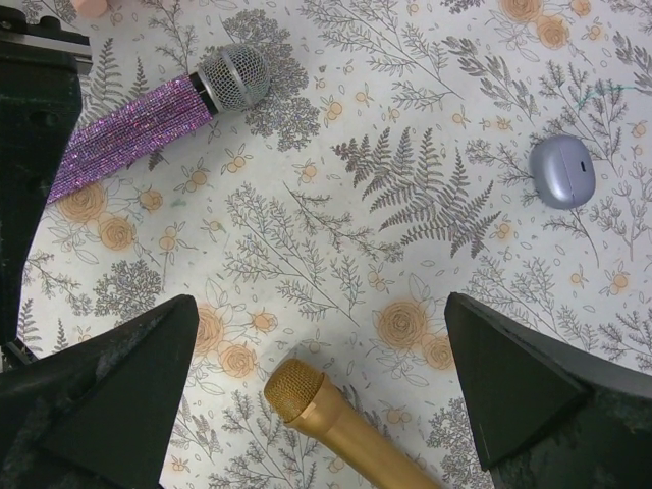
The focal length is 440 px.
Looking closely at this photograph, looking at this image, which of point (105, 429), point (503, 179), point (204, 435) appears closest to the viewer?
point (105, 429)

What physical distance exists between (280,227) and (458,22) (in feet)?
0.807

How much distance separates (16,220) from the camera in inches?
6.30

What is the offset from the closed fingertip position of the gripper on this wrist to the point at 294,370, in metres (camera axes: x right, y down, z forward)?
(-0.022, 0.075, 0.183)

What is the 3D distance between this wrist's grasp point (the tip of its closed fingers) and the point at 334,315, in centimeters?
22.9

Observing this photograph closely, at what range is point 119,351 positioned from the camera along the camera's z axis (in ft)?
0.310

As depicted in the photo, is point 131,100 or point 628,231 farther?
point 628,231

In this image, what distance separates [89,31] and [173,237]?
193 mm

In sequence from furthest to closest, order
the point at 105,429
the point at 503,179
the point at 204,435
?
the point at 503,179
the point at 204,435
the point at 105,429

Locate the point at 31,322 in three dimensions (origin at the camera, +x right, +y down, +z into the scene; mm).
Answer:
(-242, 64, 356)

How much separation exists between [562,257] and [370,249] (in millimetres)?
174

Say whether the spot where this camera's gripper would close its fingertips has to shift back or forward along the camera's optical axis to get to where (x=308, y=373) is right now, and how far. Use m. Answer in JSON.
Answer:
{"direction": "forward", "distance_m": 0.185}

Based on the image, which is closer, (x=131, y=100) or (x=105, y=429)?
(x=105, y=429)

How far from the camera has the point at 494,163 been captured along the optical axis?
1.289ft

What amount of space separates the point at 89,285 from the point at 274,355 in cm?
16.4

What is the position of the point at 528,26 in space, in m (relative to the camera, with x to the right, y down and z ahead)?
(0.185, -0.199, 0.404)

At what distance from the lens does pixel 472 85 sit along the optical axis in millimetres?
396

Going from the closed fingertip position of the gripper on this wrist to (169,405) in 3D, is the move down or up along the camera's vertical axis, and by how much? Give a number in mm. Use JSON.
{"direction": "down", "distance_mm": 25}

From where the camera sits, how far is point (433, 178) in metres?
0.388

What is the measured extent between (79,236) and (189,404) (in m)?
0.167

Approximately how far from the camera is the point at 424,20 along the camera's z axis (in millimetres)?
397

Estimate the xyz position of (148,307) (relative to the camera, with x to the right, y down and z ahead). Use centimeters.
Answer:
(-14.8, 5.2, 36.3)

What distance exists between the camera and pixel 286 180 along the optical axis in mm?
378

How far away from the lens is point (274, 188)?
0.377 meters

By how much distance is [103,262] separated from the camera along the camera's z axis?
36.3 cm

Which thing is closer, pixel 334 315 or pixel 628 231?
pixel 334 315
